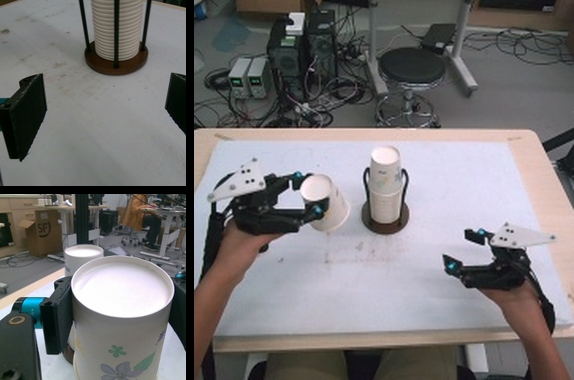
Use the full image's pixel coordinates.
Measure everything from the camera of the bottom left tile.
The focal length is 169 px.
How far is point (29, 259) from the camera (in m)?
2.439
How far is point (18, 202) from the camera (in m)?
2.415
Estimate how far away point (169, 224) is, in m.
2.511
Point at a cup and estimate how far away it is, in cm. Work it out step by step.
Location: (122, 310)
Endpoints: (74, 318), (168, 318)
Size in pixels = 168 − 74 = 94 px
Actual size ≈ 5.0 cm
Depth = focal length × actual size ÷ size in pixels = 169 × 5.0 ÷ 94 = 9.0 cm
